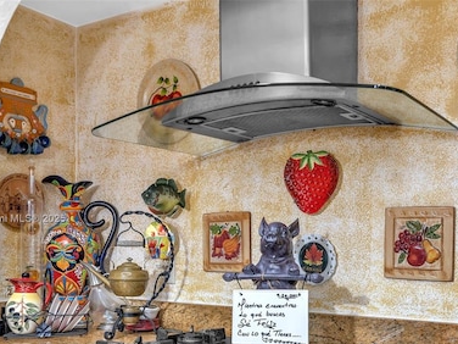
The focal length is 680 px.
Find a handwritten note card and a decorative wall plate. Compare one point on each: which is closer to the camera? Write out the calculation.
Handwritten note card: at (269, 317), depth ≈ 146.8 cm
Decorative wall plate: at (165, 90), depth ≈ 196.7 cm
Comparison: 146.8 < 196.7
Closer: handwritten note card
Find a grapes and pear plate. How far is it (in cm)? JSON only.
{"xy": [419, 243], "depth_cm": 159.4}
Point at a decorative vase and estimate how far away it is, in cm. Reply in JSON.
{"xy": [70, 244], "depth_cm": 192.1}
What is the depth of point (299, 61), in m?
1.422
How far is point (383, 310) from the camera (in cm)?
164.1
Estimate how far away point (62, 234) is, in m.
1.918
